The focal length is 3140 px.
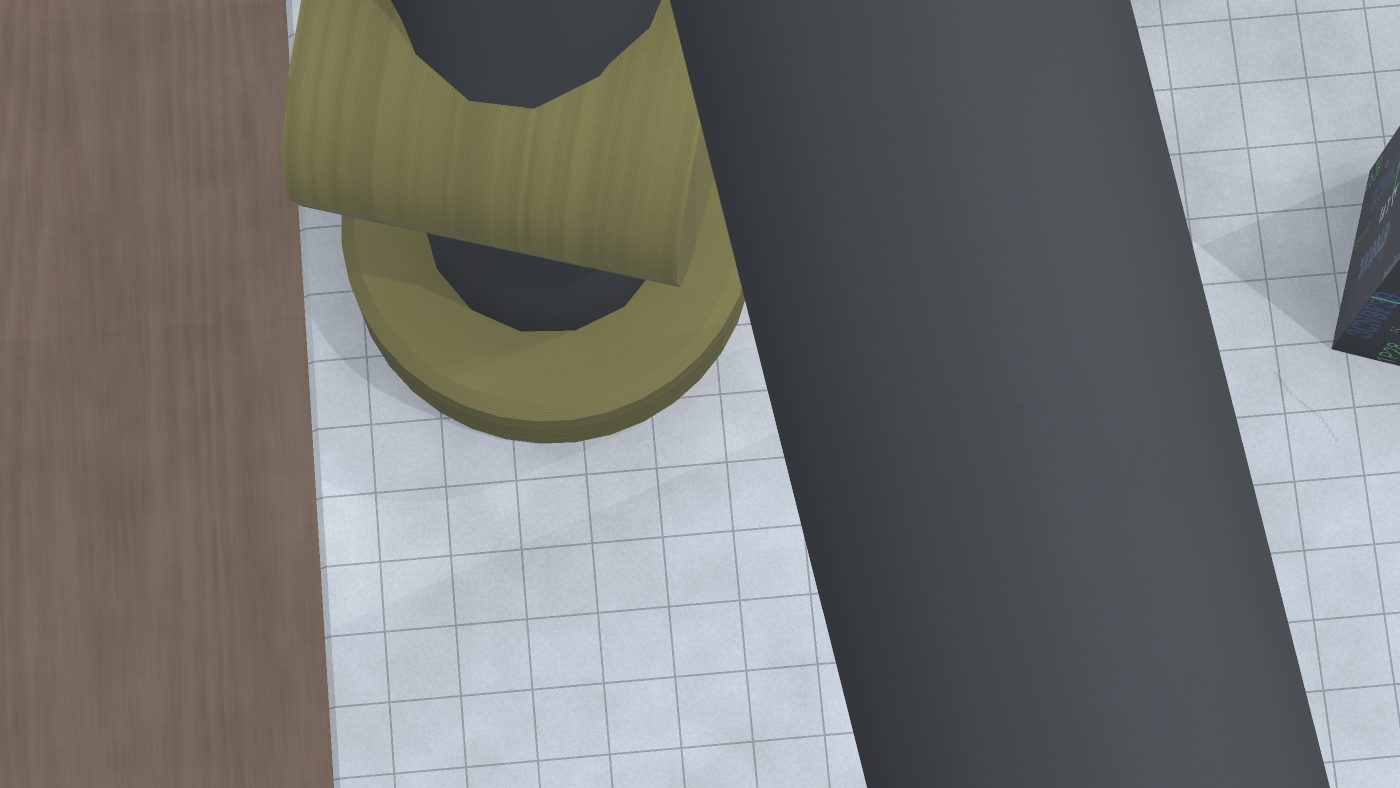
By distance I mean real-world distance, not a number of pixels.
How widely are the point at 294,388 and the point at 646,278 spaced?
3.542 feet

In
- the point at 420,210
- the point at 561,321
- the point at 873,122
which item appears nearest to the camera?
the point at 873,122

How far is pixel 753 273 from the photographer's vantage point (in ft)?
1.523

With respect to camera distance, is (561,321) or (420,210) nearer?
(420,210)

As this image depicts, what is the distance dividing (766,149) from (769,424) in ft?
1.452

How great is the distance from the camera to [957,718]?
445 mm

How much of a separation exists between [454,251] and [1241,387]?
0.236 metres

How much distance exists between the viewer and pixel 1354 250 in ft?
2.956

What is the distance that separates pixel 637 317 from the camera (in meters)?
0.865

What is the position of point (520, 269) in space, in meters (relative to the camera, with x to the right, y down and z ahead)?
(-0.046, -0.032, 0.805)

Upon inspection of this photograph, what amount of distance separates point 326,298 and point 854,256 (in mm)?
475

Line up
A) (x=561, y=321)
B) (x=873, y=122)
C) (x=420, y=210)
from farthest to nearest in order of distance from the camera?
(x=561, y=321) → (x=420, y=210) → (x=873, y=122)

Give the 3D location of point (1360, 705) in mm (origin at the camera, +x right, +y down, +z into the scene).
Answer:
(184, 87, 874)

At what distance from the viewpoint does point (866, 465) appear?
0.449m

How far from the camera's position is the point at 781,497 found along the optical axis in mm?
888

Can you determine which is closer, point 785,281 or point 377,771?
point 785,281

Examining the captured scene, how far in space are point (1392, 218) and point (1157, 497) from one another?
0.421m

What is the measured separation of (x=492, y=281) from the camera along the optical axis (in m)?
0.824

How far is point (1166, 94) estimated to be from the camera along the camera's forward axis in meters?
0.918

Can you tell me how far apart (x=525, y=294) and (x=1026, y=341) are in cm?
39.9

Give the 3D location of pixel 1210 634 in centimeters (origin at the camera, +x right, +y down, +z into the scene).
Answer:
(7.2, 3.4, 44.5)

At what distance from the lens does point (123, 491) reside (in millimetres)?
1798
